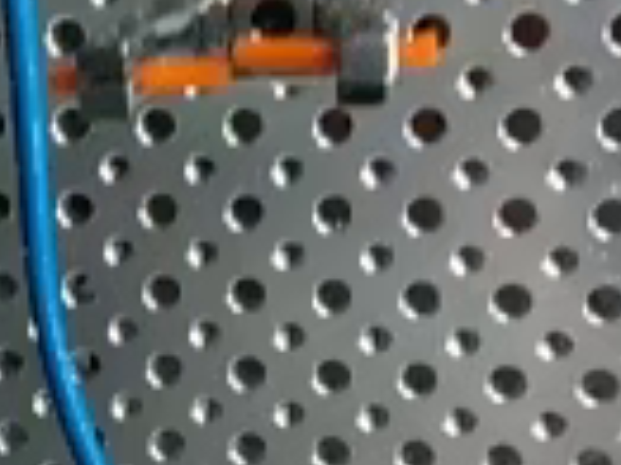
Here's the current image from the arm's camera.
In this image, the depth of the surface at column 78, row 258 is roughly 0.333 m.
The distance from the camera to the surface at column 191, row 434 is 0.345 m.
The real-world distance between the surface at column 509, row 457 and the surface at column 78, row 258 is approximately 0.113 m.
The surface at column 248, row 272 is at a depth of 0.331 m.
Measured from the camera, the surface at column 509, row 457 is 0.344 m away.
